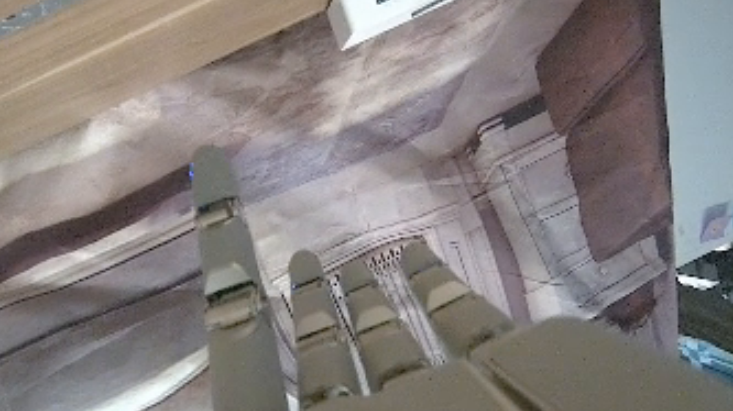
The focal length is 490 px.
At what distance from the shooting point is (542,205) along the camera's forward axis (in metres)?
0.668

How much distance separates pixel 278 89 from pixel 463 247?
0.286 m

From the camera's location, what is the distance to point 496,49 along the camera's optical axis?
65.7 centimetres

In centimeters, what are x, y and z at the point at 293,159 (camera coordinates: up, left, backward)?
(4.9, 9.2, -60.3)

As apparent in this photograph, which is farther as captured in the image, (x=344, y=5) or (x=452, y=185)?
(x=452, y=185)

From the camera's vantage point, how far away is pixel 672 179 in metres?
0.711

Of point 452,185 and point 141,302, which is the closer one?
point 141,302

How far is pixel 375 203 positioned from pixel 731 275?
1.816 meters

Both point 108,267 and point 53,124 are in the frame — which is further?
point 108,267

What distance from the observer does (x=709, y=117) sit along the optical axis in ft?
5.397

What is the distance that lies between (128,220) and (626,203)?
2.051 feet

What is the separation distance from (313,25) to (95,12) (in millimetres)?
312

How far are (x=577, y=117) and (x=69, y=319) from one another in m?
0.655

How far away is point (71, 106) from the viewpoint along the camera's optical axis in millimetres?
475

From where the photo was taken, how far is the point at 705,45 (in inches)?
63.56

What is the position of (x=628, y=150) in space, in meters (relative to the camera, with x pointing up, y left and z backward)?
(0.055, -0.314, -0.685)

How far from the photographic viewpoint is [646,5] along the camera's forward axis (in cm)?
66.7

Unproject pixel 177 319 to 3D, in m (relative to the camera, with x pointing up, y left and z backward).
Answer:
(-0.127, 0.231, -0.559)

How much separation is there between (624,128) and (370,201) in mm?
320

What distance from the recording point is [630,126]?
68.2 centimetres

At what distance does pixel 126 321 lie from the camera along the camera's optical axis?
1.778 ft
